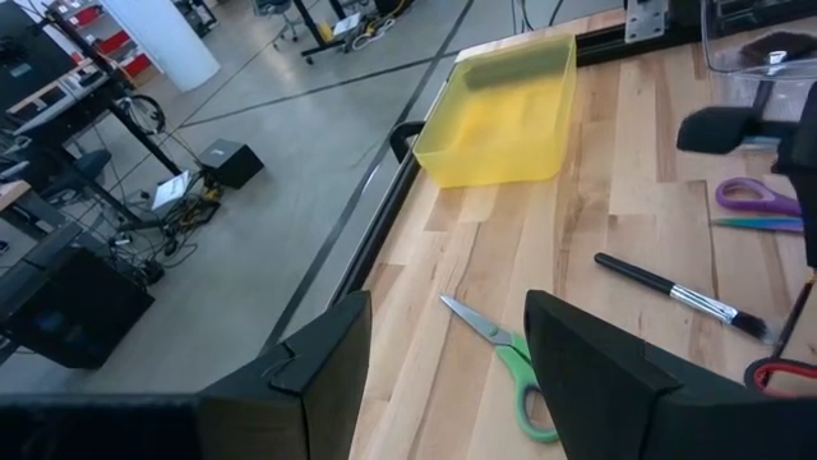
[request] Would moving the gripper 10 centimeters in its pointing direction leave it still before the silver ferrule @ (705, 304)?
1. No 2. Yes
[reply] 2
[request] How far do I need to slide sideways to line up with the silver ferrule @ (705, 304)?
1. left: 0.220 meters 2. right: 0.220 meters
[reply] 2
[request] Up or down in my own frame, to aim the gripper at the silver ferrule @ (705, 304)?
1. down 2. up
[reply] 1
